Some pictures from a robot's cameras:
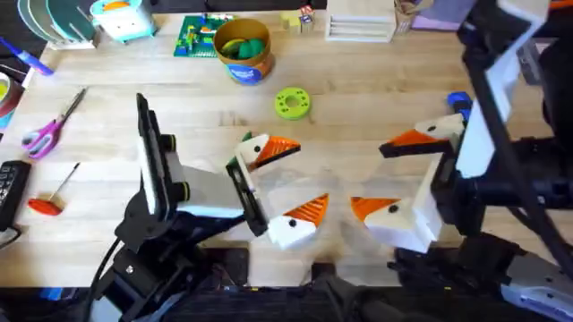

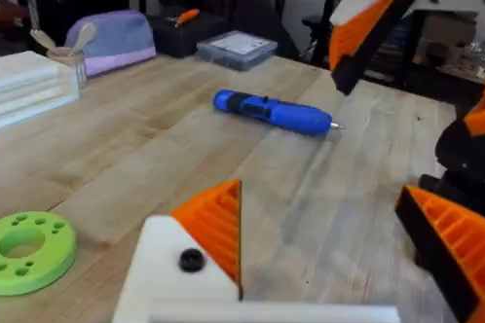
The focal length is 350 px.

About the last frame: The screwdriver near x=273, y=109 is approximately 44 millimetres in width.
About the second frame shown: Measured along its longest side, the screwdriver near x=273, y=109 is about 233 millimetres.
